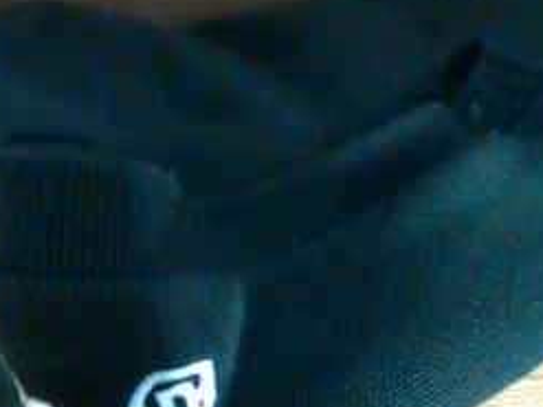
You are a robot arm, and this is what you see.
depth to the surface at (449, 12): 29 centimetres
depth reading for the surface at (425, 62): 28 centimetres
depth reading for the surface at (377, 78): 28 centimetres
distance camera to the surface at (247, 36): 28 centimetres
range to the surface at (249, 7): 28 centimetres
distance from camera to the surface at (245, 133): 26 centimetres
